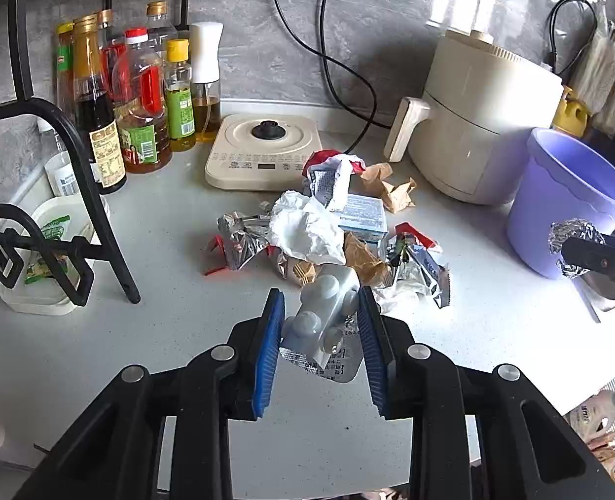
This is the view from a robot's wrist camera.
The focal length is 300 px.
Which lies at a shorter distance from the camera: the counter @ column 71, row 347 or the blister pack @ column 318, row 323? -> the blister pack
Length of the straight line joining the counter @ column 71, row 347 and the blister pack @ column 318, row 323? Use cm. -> 25.6 centimeters
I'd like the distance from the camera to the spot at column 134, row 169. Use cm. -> 40.0 centimeters
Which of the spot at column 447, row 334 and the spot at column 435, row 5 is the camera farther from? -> the spot at column 435, row 5
